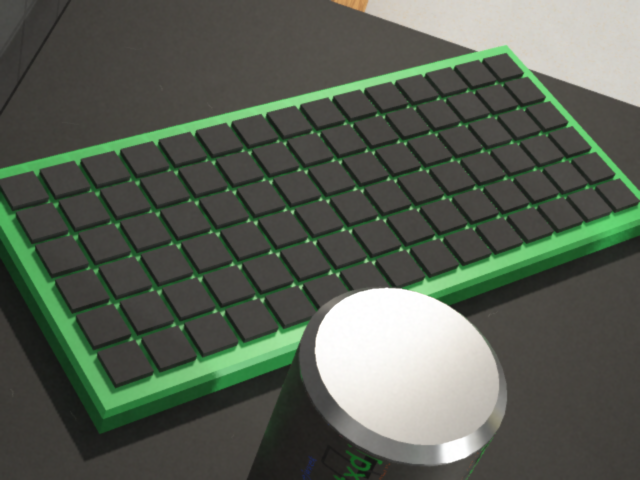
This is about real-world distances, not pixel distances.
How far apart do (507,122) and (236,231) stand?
167mm

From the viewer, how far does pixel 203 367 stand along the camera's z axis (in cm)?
51.7

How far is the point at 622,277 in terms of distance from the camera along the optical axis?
62.8cm

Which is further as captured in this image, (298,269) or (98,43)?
(98,43)

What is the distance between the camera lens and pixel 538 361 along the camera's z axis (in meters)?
0.580

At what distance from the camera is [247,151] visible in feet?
1.976

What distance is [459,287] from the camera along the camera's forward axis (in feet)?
1.904

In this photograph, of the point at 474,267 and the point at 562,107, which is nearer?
the point at 474,267

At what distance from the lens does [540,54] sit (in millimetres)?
1924

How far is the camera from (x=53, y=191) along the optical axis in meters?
0.554

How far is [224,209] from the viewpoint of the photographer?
1.873ft

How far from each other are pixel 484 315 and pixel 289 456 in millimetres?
201

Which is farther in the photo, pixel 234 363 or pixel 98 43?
pixel 98 43

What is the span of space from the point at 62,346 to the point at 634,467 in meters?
0.241

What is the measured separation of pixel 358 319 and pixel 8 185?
0.205 m

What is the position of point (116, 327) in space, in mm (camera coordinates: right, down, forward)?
(-79, 34, 516)

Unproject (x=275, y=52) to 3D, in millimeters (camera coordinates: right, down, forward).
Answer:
(-23, -95, 675)
